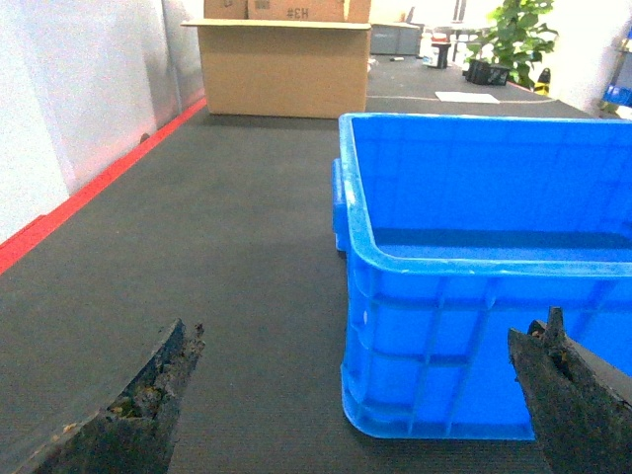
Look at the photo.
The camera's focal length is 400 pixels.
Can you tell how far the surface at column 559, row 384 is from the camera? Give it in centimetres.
The estimated depth of the surface at column 559, row 384 from the camera is 8.6 centimeters.
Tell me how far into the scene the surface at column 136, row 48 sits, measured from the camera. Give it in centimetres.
Along the camera's viewing axis, the surface at column 136, row 48 is 94.0 centimeters out.
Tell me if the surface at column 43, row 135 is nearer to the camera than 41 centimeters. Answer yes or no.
no
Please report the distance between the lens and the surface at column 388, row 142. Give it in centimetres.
Judging by eye, the surface at column 388, row 142 is 50.8 centimeters from the camera.
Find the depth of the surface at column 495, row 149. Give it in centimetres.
From where the picture was taken, the surface at column 495, row 149 is about 51.1 centimeters away.
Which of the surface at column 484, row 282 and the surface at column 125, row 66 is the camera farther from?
Of the pair the surface at column 484, row 282 and the surface at column 125, row 66, the one farther out is the surface at column 125, row 66.
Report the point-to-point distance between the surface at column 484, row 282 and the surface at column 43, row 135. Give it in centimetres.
Between the surface at column 484, row 282 and the surface at column 43, row 135, the distance is 72.2 centimeters.
